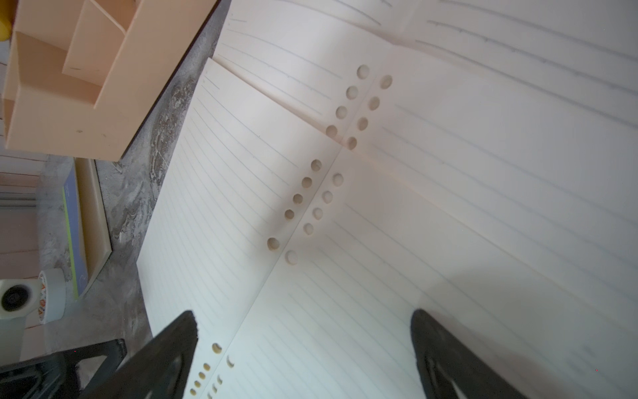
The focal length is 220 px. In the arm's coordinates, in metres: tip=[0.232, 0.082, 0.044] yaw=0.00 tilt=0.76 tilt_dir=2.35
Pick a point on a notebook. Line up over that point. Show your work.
Notebook: at (404, 165)
Spot straight below the gripper: (338, 300)
Offset right in the image ~ 0.034 m
Offset up in the image ~ 0.065 m
Image right, in the arm's axes = (cos(yaw), sin(yaw)) = (cos(0.00), sin(0.00)) = (1.000, 0.000)
Image up, in the arm's axes = (-sin(yaw), cos(yaw)) = (0.000, 1.000)
Move = offset right * image right + offset up * image up = 0.034 * (1.000, 0.000) + 0.065 * (0.000, 1.000) = (0.034, 0.065) m
New position = tip + move = (0.232, 0.082) + (0.034, 0.065) = (0.266, 0.147) m
Distance to move = sqrt(0.034**2 + 0.065**2) = 0.073 m
Lined up before moving (within 0.02 m)? 0.073 >= 0.02, so no
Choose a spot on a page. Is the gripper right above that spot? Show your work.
Page: at (251, 161)
Spot straight below the gripper: (338, 300)
Offset right in the image ~ -0.055 m
Offset up in the image ~ 0.073 m
Image right, in the arm's axes = (cos(yaw), sin(yaw)) = (cos(0.00), sin(0.00)) = (1.000, 0.000)
Image up, in the arm's axes = (-sin(yaw), cos(yaw)) = (0.000, 1.000)
Move = offset right * image right + offset up * image up = -0.055 * (1.000, 0.000) + 0.073 * (0.000, 1.000) = (-0.055, 0.073) m
New position = tip + move = (0.232, 0.082) + (-0.055, 0.073) = (0.177, 0.155) m
Distance to move = sqrt((-0.055)**2 + 0.073**2) = 0.091 m
Lined up (within 0.02 m)? 0.091 >= 0.02, so no
